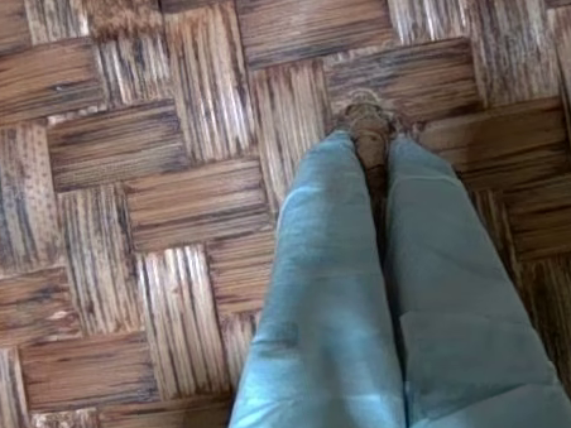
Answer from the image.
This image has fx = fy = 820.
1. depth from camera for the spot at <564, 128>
157 millimetres
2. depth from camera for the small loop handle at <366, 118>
157 millimetres
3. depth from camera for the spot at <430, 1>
159 millimetres
